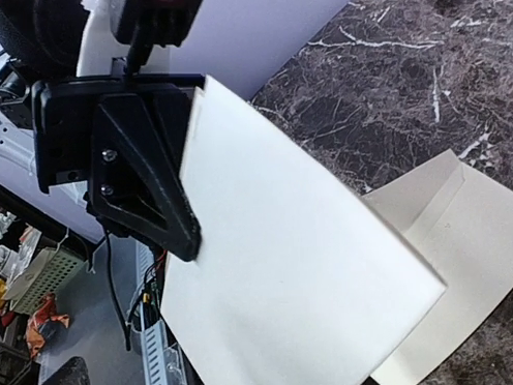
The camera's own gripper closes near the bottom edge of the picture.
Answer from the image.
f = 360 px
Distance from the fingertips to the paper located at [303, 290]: 3.8 cm.
